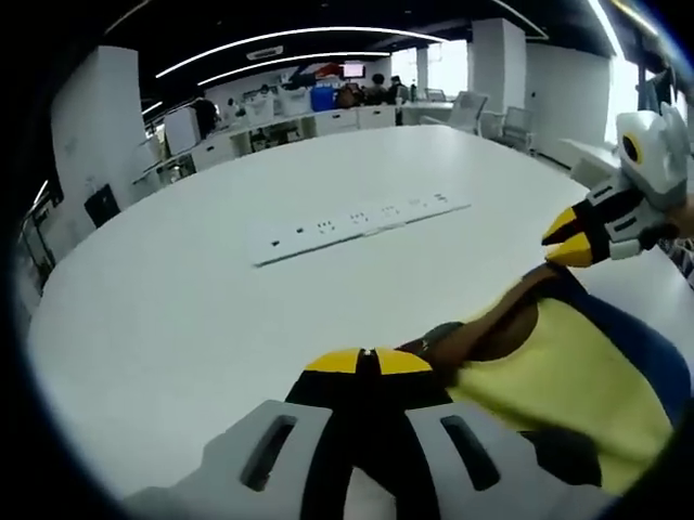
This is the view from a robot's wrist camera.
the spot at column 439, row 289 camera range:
0.190 m
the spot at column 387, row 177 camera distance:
0.385 m
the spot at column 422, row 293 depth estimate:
0.189 m
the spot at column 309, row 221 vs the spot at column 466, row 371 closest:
the spot at column 466, row 371
